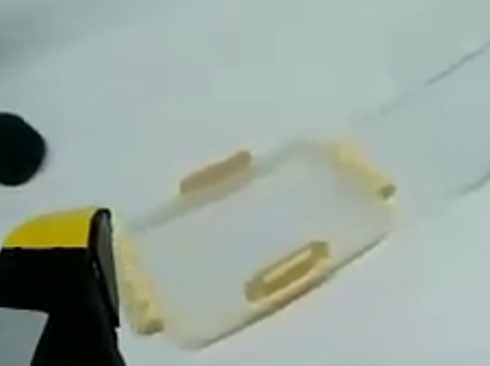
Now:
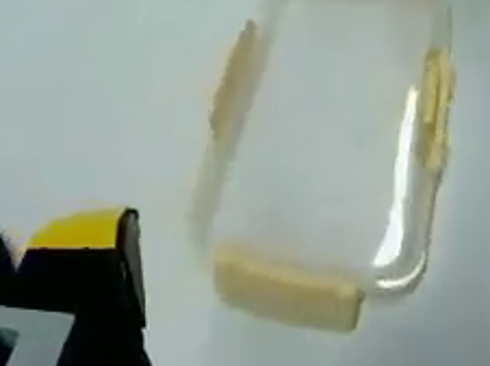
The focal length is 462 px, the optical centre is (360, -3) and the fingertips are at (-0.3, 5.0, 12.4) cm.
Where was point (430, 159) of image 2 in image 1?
[256, 302]
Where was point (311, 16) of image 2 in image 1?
[299, 176]
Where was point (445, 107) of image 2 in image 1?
[305, 283]
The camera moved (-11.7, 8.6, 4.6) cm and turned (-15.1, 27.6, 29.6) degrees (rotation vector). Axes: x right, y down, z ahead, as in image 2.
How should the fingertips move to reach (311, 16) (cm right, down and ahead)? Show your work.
Same point in image 1: (299, 176)
Lens distortion: large, but it mostly cancels out here
With the camera's turn undone = (299, 176) rotated by (15.1, -27.6, -29.6) degrees = (143, 131)
Parallax in x = 143 - 311 = -168 px
Pixels from centre = 143 - 360 = -217 px
Depth = (focal length * move right - pixels from centre * move ahead) / parallax = (462 * (-11.7) - (-217) * 4.6) / (-168) = (-5405.4 - (-998.2)) / (-168) = -4407.2 / (-168) = 26.2 cm
Right of the camera = (x - centre x) * depth / focal length = (311 - 360) * 26.2 / 462 = -2.8 cm
Down from the camera = (y - centre y) * depth / focal length = (16 - (-3)) * 26.2 / 462 = 1.1 cm
Offset = (right, down, depth) - fingertips = (-2.8, 1.1, 26.2) - (-0.3, 5.0, 12.4) = (-2.5, -3.9, 13.8) cm
Between the fingers? no
